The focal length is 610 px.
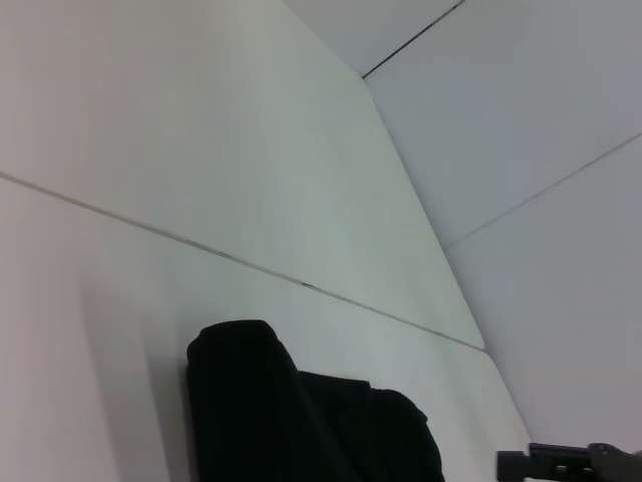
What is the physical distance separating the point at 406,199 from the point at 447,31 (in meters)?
0.33

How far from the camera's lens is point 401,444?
0.51 meters

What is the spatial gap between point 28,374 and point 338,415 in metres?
0.25

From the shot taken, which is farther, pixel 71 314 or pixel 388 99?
pixel 388 99

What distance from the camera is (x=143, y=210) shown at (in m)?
0.41

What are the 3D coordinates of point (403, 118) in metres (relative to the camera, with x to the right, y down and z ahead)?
(0.161, -0.226, 1.102)

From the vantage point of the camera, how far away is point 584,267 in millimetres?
863

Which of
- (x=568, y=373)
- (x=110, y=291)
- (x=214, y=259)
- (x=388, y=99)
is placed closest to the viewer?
(x=110, y=291)

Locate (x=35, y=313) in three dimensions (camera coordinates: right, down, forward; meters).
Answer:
(-0.136, 0.034, 0.301)

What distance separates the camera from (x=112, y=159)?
41.6 centimetres

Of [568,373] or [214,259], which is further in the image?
[568,373]

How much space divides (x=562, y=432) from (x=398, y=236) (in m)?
0.34

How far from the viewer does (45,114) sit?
385 mm

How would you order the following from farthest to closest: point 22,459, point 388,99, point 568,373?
point 388,99
point 568,373
point 22,459

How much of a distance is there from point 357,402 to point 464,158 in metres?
0.62

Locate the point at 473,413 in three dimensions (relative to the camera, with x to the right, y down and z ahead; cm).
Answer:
(18.9, 20.0, 72.9)

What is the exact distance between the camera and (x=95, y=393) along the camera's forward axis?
305 mm

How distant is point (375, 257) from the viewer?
28.78 inches

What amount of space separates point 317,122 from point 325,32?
12.03 inches

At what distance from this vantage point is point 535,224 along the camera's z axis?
0.92 metres

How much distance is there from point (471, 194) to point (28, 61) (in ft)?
2.43

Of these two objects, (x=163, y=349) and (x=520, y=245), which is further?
(x=520, y=245)

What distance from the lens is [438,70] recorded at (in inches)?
42.32
